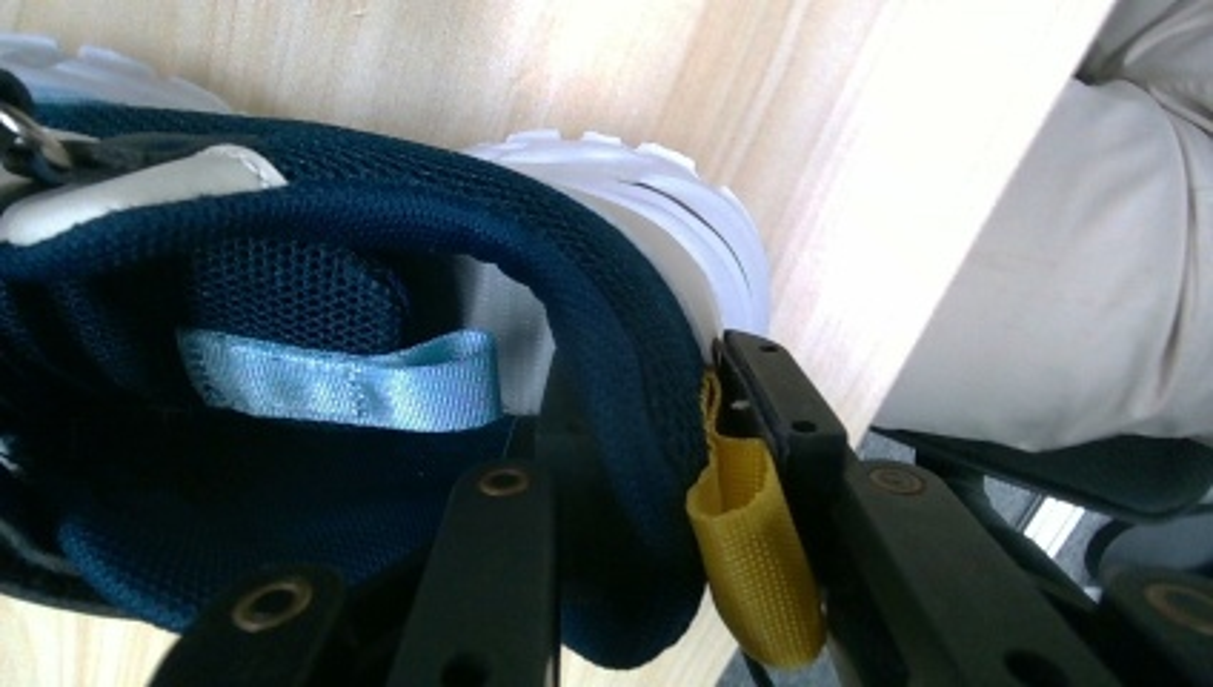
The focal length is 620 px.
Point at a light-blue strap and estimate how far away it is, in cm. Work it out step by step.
Position in the image: (419, 390)
Edge pixels: (193, 380), (496, 380)
Size in pixels = 496 − 193 = 303 px
Actual size ≈ 5.0 cm
Depth = focal length × actual size ÷ size in pixels = 620 × 5.0 ÷ 303 = 10.2 cm
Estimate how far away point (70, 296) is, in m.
0.09
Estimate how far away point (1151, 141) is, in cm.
28.7
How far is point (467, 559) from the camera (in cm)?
6.1
